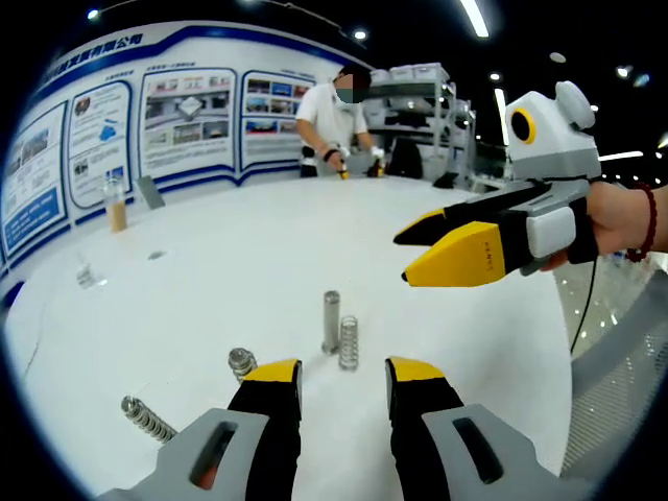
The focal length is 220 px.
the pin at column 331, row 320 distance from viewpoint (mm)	160
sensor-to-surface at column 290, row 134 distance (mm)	2217
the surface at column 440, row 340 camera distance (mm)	185
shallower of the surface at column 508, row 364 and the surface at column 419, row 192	surface at column 508, row 364
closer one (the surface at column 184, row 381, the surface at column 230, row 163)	surface at column 184, row 381
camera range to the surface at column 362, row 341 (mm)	187
